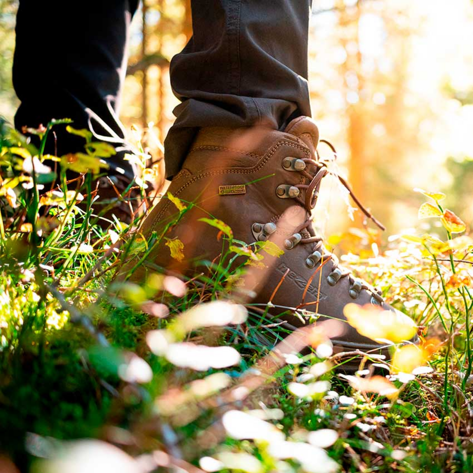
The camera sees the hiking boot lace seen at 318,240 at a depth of 72 centimeters.
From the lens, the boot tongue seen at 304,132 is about 72 centimeters away.
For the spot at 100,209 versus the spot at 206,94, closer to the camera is the spot at 206,94.
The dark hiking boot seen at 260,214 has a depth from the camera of 69 centimeters.
